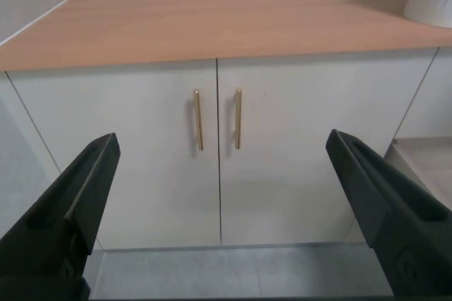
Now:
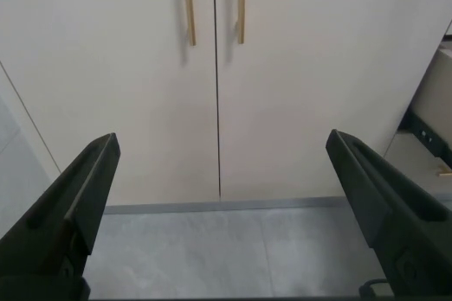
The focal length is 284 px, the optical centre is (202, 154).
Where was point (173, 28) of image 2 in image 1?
[186, 136]
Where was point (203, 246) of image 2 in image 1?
[206, 281]
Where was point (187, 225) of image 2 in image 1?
[193, 261]
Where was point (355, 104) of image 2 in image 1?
[329, 180]
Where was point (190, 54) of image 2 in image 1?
[199, 153]
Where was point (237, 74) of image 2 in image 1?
[235, 163]
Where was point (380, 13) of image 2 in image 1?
[343, 126]
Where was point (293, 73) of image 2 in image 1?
[278, 162]
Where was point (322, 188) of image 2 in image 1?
[307, 236]
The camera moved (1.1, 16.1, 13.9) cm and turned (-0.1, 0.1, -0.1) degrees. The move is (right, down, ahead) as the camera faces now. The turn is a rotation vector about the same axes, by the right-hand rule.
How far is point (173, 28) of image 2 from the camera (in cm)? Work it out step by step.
In image 1: (186, 136)
Lens distortion: small
Without the rotation = (186, 136) rotated by (0.1, -0.1, 0.1) degrees = (186, 135)
Disparity in y = 135 − 28 = 107 px
Pixels from centre = 135 − 154 = -19 px
Depth = (focal length × move down − pixels from centre × move ahead) ÷ disparity = (284 × 16.1 − (-19) × 13.9) ÷ 107 = (4572.4 − (-264.1)) ÷ 107 = 4836.5 ÷ 107 = 45.2 cm
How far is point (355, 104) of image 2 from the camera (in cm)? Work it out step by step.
In image 1: (329, 180)
Lens distortion: small
Without the rotation = (329, 180) rotated by (0.1, -0.1, 0.1) degrees = (328, 180)
Disparity in y = 180 − 104 = 76 px
Pixels from centre = 180 − 154 = 26 px
Depth = (focal length × move down − pixels from centre × move ahead) ÷ disparity = (284 × 16.1 − 26 × 13.9) ÷ 76 = (4572.4 − 361.4) ÷ 76 = 4211 ÷ 76 = 55.4 cm
